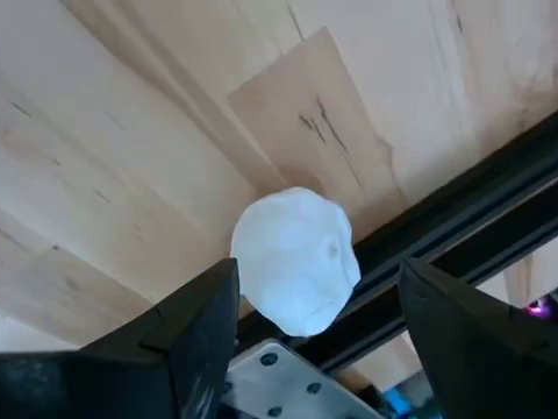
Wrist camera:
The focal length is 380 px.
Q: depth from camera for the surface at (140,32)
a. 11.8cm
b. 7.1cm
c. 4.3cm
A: a
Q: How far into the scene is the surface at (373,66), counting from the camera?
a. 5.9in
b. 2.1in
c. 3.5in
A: a
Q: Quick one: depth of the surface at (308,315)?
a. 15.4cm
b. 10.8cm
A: a
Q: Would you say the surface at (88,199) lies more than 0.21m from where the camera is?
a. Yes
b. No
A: b
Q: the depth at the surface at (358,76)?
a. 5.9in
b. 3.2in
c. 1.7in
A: a
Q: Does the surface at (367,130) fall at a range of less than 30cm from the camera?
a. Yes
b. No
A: a
